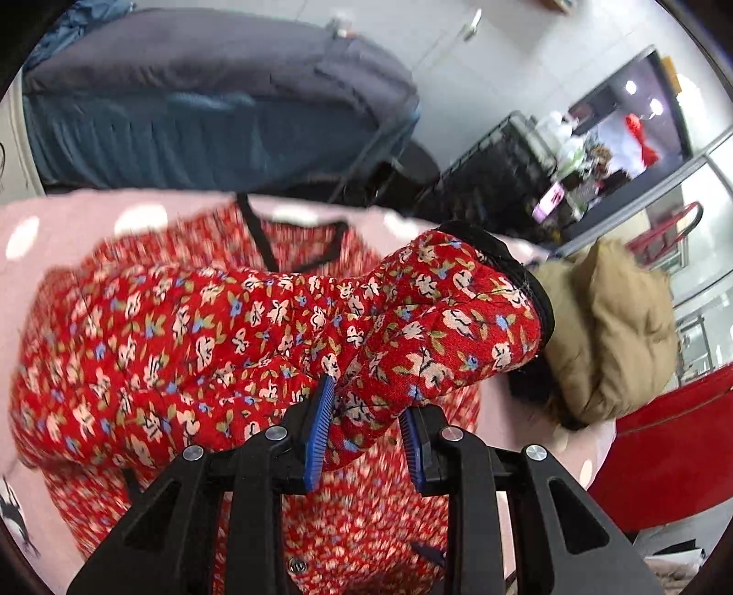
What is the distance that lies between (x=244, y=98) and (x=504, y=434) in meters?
0.898

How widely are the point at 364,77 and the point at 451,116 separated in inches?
31.28

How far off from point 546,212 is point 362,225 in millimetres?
858

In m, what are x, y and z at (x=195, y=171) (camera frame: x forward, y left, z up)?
(0.696, 0.537, 0.426)

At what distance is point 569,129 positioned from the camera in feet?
2.515

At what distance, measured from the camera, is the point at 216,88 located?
1.498ft

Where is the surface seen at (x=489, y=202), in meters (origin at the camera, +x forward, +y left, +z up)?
(1.102, -0.550, 0.462)

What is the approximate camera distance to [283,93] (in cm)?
50.3

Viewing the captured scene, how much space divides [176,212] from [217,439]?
27.6 centimetres

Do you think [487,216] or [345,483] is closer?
[345,483]

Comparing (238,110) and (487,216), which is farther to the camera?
(487,216)

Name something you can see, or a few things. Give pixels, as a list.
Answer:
- black wire rack (495, 178)
- tan padded garment (609, 329)
- pink spotted cover (69, 214)

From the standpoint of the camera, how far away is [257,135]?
24.14 inches

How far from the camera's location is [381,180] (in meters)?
1.149

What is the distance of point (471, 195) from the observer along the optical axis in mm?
1199

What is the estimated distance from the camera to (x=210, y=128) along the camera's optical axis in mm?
566

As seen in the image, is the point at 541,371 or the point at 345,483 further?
the point at 541,371

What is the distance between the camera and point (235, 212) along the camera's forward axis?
258mm
